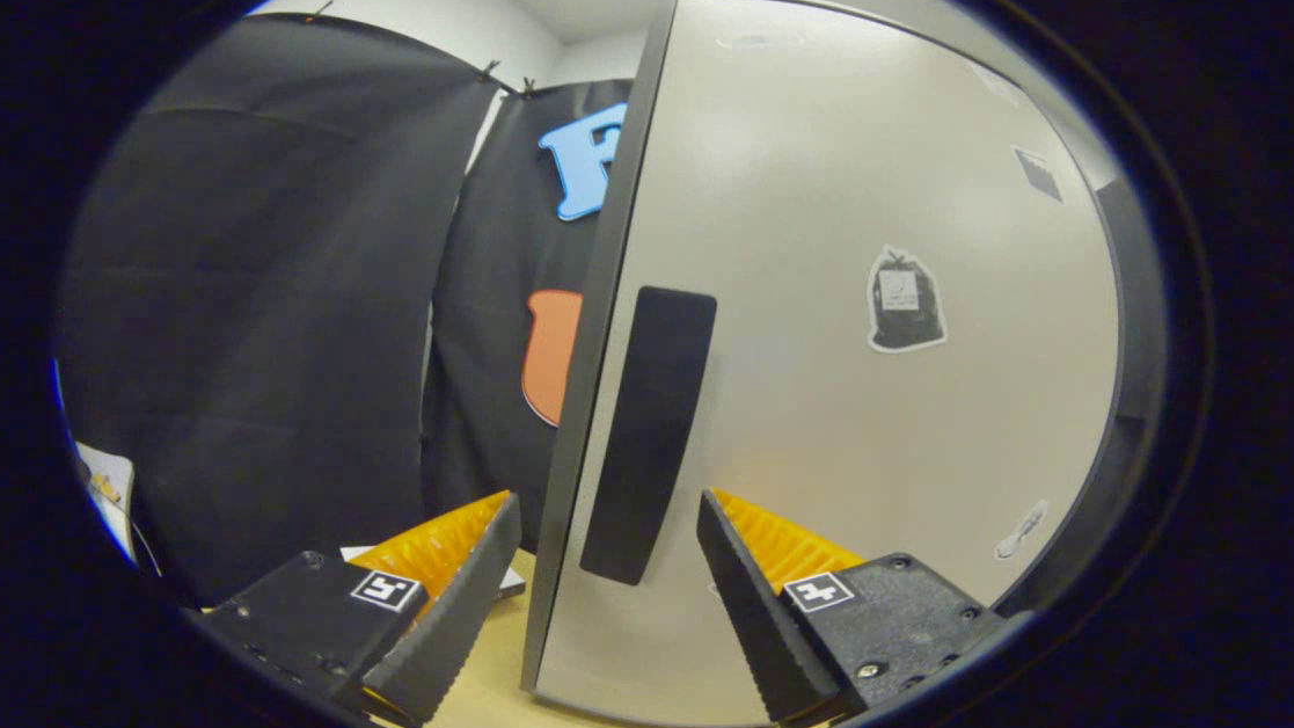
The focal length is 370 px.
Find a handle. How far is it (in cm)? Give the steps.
Pixel: (649, 432)
Endpoints: (612, 428), (686, 444)
Apparent size = √((686 - 612)² + (444 - 428)²) = 76 px
True size ≈ 2.7 cm
Depth = focal length × true size / apparent size = 370 × 2.7 / 76 = 13.1 cm
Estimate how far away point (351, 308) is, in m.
0.648
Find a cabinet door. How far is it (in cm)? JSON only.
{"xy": [846, 392], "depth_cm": 12.8}
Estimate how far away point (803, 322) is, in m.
0.137
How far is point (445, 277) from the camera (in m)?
0.815
